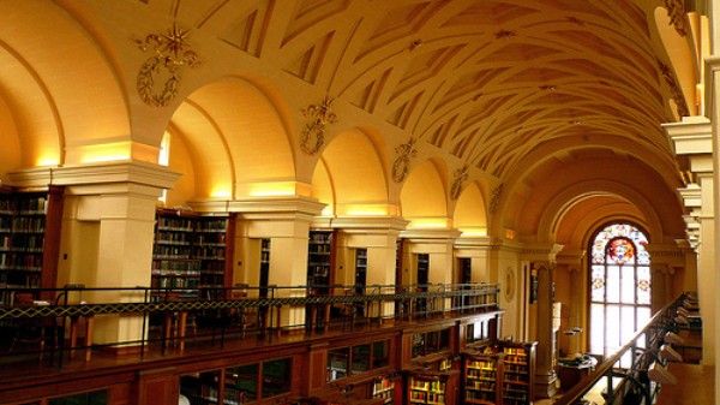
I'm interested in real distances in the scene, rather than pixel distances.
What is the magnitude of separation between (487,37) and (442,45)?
3.81 feet

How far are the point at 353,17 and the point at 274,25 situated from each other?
1.82 meters

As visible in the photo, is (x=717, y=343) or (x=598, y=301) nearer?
(x=717, y=343)

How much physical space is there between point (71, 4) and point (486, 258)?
59.5ft

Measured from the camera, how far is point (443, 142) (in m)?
18.8

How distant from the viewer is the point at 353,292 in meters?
17.3

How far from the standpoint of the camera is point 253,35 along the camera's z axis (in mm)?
11125

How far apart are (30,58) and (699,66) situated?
30.5ft

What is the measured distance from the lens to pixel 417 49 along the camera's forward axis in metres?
14.1

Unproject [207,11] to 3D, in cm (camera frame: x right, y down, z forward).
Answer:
(-249, -311, 997)

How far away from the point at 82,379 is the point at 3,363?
3.71ft

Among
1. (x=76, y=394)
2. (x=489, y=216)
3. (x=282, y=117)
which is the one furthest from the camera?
(x=489, y=216)

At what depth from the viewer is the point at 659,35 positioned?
8258 mm

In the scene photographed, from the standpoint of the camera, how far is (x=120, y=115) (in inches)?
372

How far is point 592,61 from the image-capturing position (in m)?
15.7

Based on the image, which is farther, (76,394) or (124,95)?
(124,95)

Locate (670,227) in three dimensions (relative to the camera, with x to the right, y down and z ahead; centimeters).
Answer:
(1281, 104, 2525)

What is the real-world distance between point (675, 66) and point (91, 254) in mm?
9318

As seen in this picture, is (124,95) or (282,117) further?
(282,117)

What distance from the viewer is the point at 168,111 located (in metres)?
9.95

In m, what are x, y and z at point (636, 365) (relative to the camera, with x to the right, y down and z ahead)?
(2.64, 1.56, 5.84)

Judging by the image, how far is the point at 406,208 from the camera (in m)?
20.9

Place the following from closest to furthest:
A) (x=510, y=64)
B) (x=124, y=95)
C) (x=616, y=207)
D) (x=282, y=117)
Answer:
(x=124, y=95) < (x=282, y=117) < (x=510, y=64) < (x=616, y=207)
